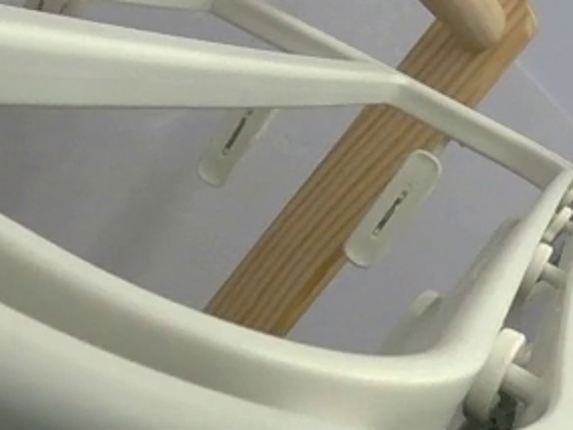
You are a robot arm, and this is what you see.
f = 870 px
| dist the spot at pixel <491, 200> to the spot at pixel <97, 382> (metres) | 0.742 |
| closer one (the spot at pixel <184, 118>, the spot at pixel <491, 200>) | spot at pixel <184, 118> |
| depth of the spot at pixel <180, 221> (metres) | 0.678 |
